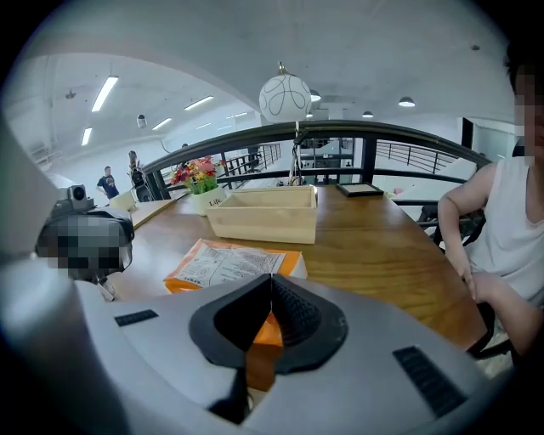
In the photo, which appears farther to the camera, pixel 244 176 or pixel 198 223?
pixel 244 176

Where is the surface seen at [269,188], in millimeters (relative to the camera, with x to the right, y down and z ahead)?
(-8, -66, 324)

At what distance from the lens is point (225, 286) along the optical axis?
0.264ft

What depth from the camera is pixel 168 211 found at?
0.493 m

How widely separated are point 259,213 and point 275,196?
0.363 feet

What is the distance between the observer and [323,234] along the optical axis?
10.18 inches

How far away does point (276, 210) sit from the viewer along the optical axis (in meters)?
0.219

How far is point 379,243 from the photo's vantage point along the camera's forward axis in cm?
20.7

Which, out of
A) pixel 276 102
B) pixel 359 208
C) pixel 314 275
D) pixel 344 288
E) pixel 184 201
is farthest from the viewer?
pixel 184 201

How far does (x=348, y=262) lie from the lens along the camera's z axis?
7.38 inches

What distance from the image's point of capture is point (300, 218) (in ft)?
0.708

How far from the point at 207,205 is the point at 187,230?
10.5 cm

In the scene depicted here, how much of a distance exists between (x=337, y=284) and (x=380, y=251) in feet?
0.374

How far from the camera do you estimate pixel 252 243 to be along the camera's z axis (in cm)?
26.3

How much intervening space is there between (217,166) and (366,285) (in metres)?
0.495

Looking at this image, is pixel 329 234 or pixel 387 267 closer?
pixel 387 267

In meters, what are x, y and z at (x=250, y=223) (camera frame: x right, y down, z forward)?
(-0.042, 0.018, 0.246)
